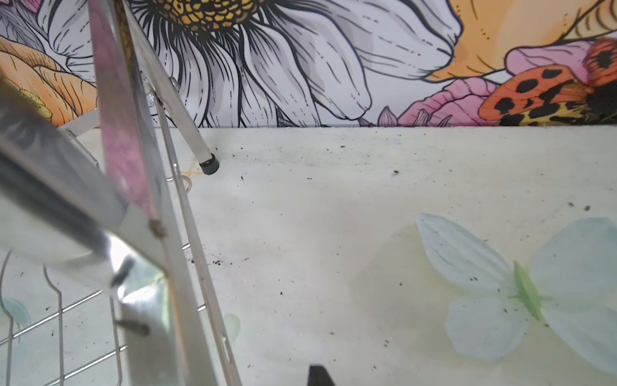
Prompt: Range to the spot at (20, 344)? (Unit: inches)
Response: Around 8.2 in.

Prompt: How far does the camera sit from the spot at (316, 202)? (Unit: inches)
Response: Around 9.5 in.

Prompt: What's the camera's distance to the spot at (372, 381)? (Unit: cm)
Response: Around 18.0 cm.

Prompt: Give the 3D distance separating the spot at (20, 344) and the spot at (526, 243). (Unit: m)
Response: Around 0.364 m.

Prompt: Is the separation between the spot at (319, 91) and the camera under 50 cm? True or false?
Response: True.

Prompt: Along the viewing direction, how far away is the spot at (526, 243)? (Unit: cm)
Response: Around 21.0 cm.

